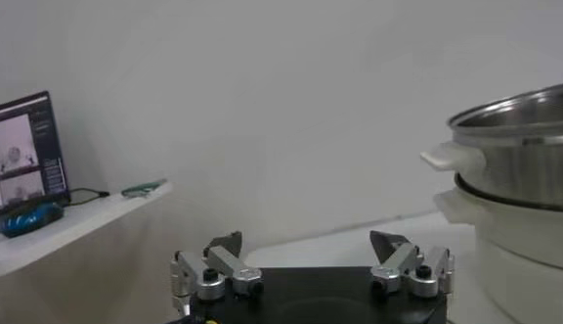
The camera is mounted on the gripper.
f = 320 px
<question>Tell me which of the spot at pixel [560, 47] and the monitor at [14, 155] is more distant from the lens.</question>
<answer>The monitor at [14, 155].</answer>
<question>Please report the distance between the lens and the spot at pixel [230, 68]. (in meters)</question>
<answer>0.703 meters.</answer>
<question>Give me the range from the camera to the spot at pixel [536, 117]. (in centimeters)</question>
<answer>43.6 centimeters.</answer>
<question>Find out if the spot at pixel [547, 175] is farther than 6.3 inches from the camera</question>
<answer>Yes.</answer>
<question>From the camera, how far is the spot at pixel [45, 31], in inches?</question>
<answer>30.4 inches.</answer>
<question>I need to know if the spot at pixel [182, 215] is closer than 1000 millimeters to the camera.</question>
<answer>Yes.</answer>
